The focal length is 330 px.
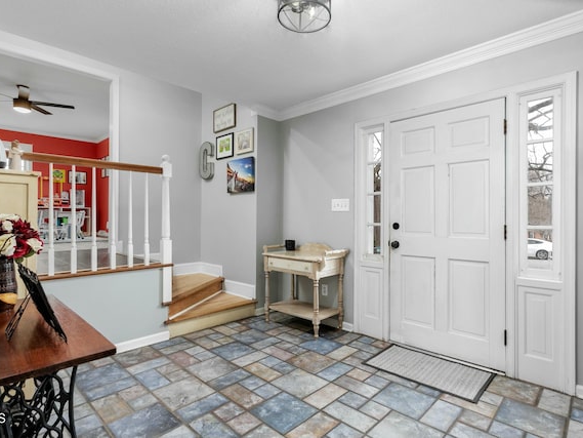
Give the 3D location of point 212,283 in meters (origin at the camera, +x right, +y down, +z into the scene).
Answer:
(-0.96, 0.79, 4.09)

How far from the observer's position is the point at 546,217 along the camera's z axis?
7.52 feet

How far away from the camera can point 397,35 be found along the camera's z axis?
2336 mm

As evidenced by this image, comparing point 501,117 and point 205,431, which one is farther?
point 501,117

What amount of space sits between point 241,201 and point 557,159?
10.1ft

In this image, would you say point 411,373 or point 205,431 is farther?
point 411,373

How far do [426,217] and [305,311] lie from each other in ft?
4.94

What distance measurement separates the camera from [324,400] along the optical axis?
211 cm

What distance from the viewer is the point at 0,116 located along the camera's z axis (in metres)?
6.18

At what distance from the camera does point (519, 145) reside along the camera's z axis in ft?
7.74

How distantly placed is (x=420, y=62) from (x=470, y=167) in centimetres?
97

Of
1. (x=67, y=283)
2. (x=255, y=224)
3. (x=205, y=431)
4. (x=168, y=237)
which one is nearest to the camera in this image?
(x=205, y=431)

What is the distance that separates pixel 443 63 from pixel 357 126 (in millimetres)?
923

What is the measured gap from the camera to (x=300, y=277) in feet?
12.6

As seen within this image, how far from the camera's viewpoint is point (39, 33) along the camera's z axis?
2381mm

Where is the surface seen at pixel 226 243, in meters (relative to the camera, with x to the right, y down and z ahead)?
(-0.83, 0.32, 4.33)

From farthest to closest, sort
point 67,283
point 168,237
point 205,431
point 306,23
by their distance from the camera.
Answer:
point 168,237 → point 67,283 → point 306,23 → point 205,431

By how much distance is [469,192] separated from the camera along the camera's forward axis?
8.54 ft

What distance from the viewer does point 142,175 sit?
4238 mm

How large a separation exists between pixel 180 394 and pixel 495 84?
10.3 feet

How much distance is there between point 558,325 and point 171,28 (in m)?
3.27

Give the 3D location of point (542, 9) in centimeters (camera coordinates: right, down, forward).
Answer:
(156, -130, 204)

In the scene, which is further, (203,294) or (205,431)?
(203,294)
